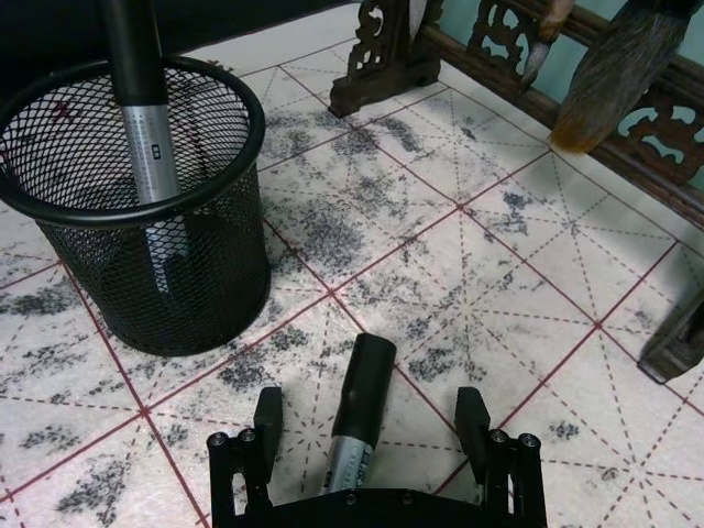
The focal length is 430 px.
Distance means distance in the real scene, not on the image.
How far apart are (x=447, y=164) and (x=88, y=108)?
0.204 metres

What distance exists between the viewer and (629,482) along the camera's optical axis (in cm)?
17.8

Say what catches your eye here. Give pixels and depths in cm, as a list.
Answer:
- marker [359,410]: 17.1 cm
- pen holder [187,276]: 15.7 cm

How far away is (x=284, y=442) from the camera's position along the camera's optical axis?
7.01 inches

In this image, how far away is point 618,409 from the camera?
7.73 inches

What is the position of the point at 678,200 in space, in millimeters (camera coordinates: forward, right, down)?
(204, 156, -30)

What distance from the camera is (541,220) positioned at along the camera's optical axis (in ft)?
0.863

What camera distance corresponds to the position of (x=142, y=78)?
6.01 inches

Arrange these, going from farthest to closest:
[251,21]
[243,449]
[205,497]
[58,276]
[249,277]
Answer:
1. [251,21]
2. [58,276]
3. [249,277]
4. [205,497]
5. [243,449]

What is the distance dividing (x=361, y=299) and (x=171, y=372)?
95 millimetres

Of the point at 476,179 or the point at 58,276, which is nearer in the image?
the point at 58,276

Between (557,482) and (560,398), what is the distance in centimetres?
3.7

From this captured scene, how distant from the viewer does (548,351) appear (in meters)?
0.211

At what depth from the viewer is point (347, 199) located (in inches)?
10.28

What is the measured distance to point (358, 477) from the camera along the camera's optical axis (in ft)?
0.528

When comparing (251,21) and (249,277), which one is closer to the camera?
(249,277)

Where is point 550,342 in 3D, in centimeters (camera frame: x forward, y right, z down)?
(21.4, 10.0, 3.9)

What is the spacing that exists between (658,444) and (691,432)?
0.062 feet
